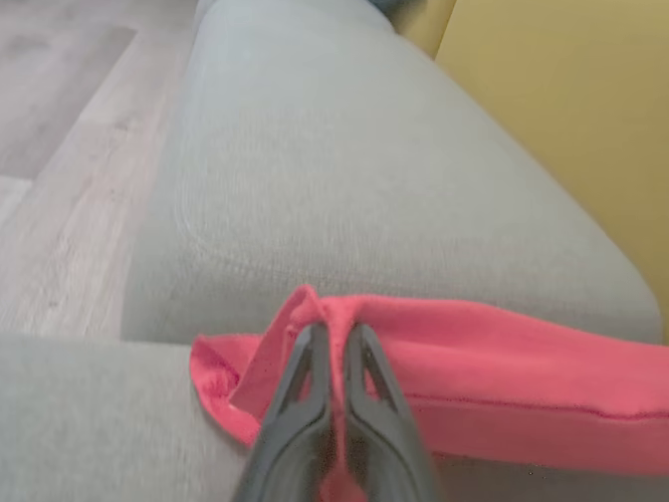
What's the depth to point <563, 212>?
A: 1582 mm
B: 988 mm
C: 617 mm
C
Camera-to-point <544, 475> range?
A: 43 mm
B: 134 mm
C: 75 mm
D: 237 mm
D
Are the camera and point <279, 136> separated by more than 300 mm?
A: Yes
B: No
A
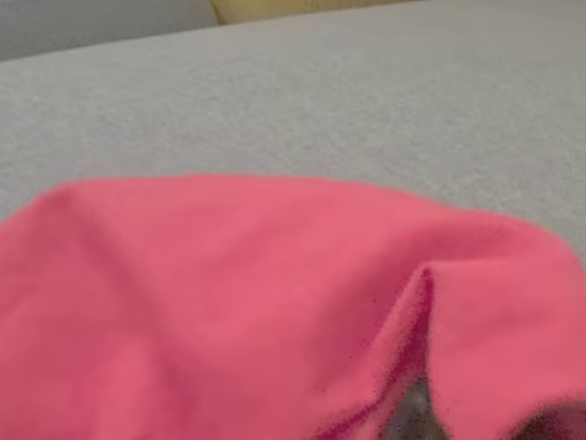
What's the depth to point <577, 155>?
A: 611 mm
B: 342 mm
C: 191 mm
D: 1090 mm
B
Camera-to-point <287, 38> range?
A: 411 mm
B: 666 mm
A
Are the camera and point <439, 148> separated by more than 200 mm?
A: No
B: Yes
B
